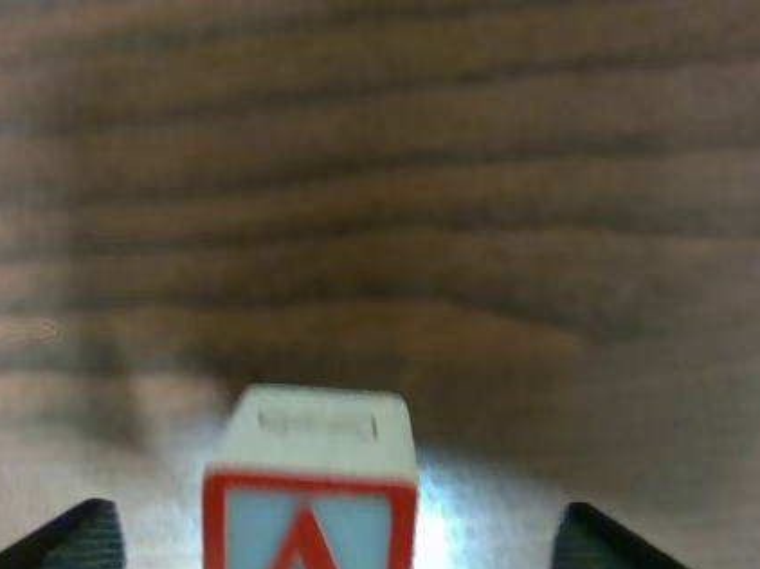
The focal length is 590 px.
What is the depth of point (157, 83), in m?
0.10
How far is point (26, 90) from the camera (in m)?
0.10
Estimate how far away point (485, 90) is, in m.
0.10
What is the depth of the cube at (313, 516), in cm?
8.4
